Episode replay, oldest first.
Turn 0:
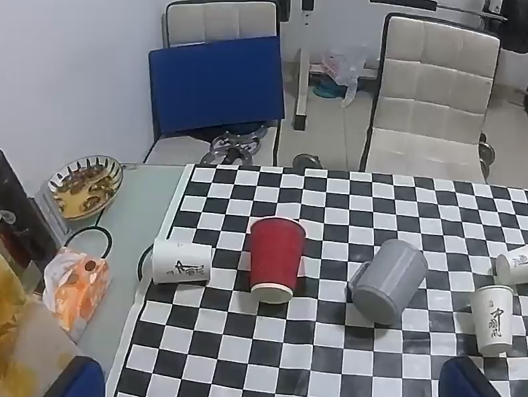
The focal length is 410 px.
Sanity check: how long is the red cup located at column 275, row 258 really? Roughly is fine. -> 13 cm.
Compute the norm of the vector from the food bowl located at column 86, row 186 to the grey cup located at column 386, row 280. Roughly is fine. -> 61 cm.
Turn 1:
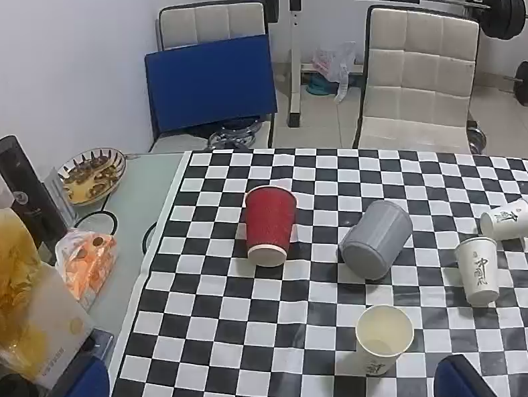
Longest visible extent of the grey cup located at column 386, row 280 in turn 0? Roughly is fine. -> 13 cm.
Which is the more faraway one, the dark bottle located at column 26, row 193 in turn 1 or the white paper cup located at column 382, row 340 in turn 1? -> The dark bottle.
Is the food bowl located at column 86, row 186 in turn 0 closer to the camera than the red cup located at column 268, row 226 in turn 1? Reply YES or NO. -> NO.
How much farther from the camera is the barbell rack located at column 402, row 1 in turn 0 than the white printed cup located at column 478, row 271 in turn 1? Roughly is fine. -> 114 cm.
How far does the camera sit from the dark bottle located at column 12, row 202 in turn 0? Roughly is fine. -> 52 cm.
